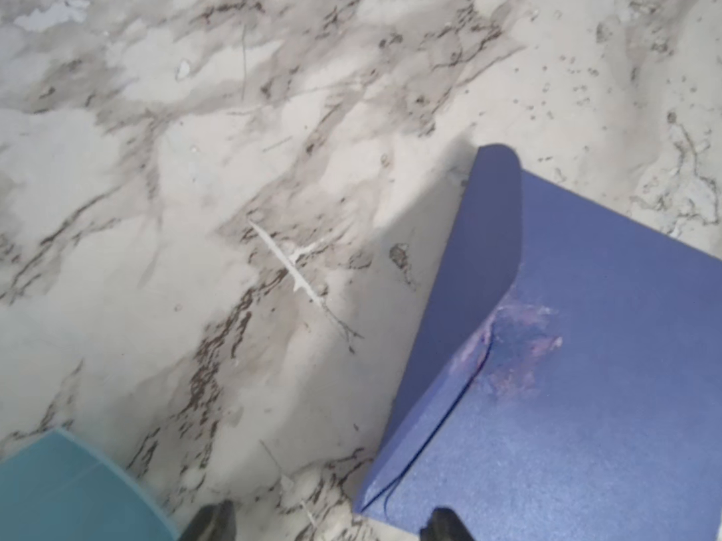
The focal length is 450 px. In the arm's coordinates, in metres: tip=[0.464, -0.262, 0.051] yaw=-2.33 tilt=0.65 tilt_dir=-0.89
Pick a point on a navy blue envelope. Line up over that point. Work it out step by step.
Navy blue envelope: at (570, 405)
Spot straight below the gripper: (310, 480)
Gap right in the image ≈ 0.081 m
Gap up in the image ≈ 0.019 m
Image right, in the arm's axes = (cos(yaw), sin(yaw)) = (cos(-2.33), sin(-2.33)) = (-0.688, -0.725)
Image up, in the arm's axes = (-sin(yaw), cos(yaw)) = (0.725, -0.688)
Move = gap right × image right + gap up × image up = 0.081 × (-0.688, -0.725) + 0.019 × (0.725, -0.688) = (-0.042, -0.072) m
Target = tip + move = (0.464, -0.262) + (-0.042, -0.072) = (0.422, -0.334) m
Length of the move = √((-0.042)² + (-0.072)²) = 0.083 m
Lined up already (within 0.02 m)? 0.083 ≥ 0.02, so no
